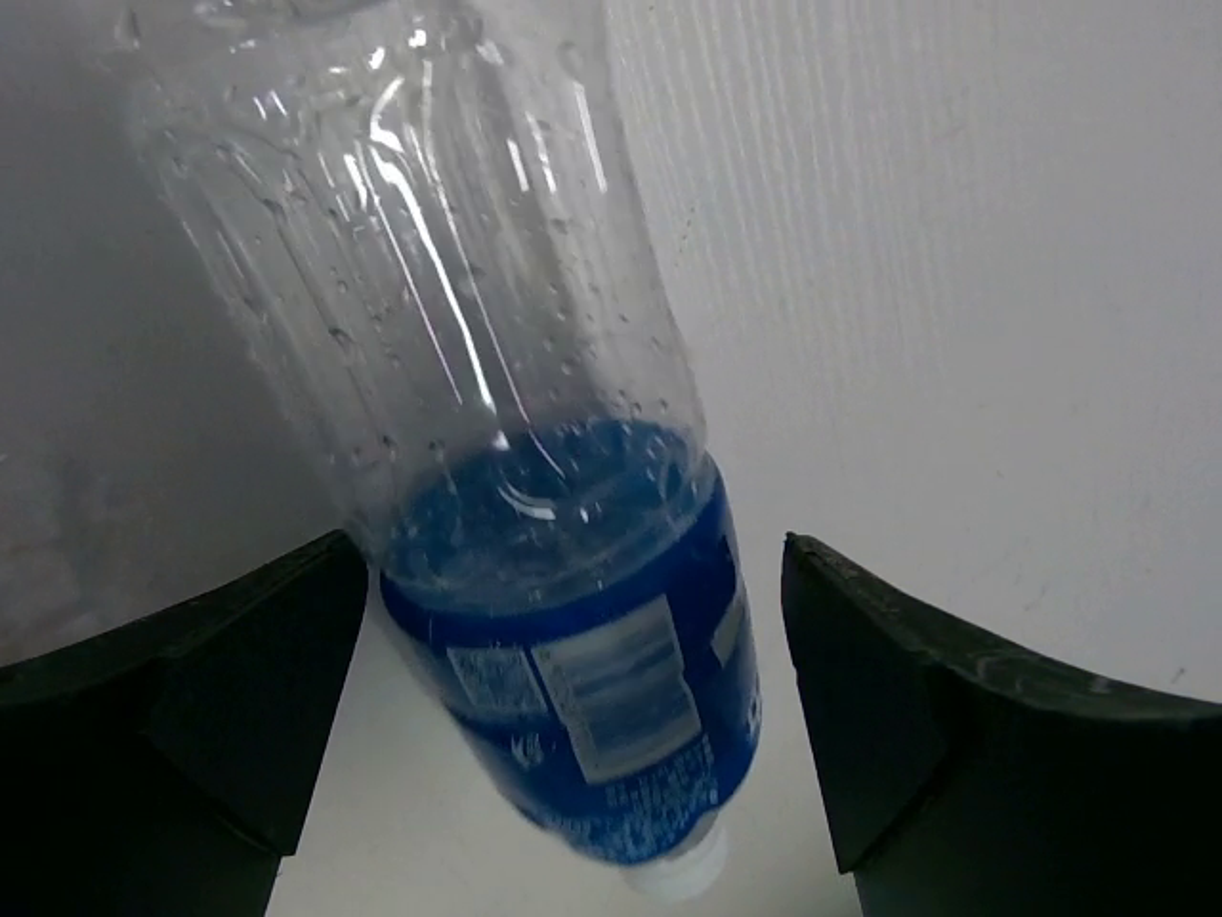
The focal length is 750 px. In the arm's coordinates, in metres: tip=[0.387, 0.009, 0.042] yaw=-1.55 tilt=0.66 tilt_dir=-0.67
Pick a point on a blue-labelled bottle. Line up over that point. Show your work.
Blue-labelled bottle: at (396, 180)
Spot straight below the gripper: (569, 550)
Offset right in the picture ~ -0.023 m
Offset up in the picture ~ 0.068 m
Picture right, in the arm's axes = (cos(yaw), sin(yaw)) = (cos(-1.55), sin(-1.55)) = (0.021, -1.000)
Picture up, in the arm's axes = (-sin(yaw), cos(yaw)) = (1.000, 0.021)
Move = offset right * picture right + offset up * picture up = -0.023 * (0.021, -1.000) + 0.068 * (1.000, 0.021) = (0.068, 0.024) m
Target = tip + move = (0.387, 0.009) + (0.068, 0.024) = (0.455, 0.033) m
Length of the move = sqrt(0.068**2 + 0.024**2) = 0.072 m
Already lined up (within 0.02 m)? 0.072 >= 0.02, so no
